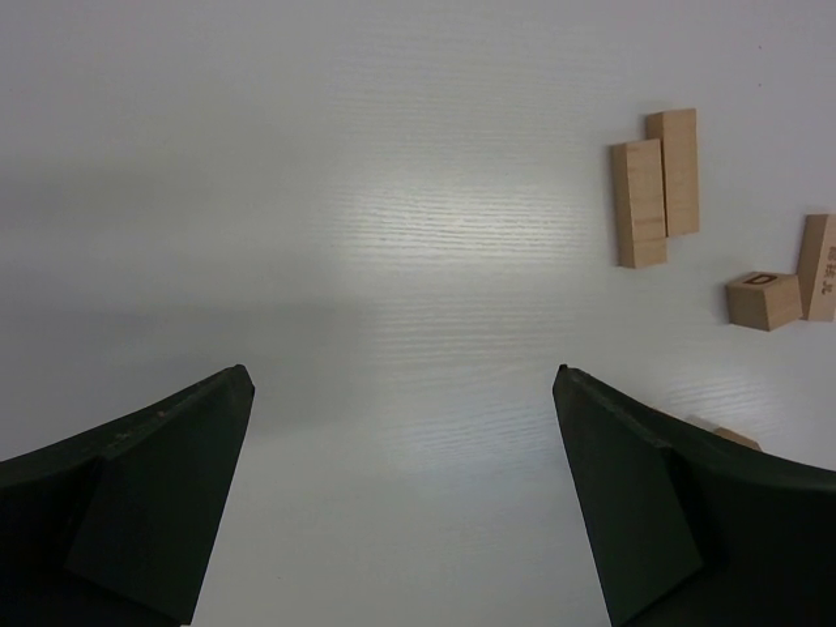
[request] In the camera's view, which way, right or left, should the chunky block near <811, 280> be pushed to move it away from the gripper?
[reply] right
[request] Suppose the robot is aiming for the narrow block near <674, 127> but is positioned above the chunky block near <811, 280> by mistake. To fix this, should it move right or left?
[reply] left
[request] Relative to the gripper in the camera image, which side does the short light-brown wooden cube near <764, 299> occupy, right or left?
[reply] right
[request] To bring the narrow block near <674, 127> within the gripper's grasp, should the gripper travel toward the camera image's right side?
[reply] yes
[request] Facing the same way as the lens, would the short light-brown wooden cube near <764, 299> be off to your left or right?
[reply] right
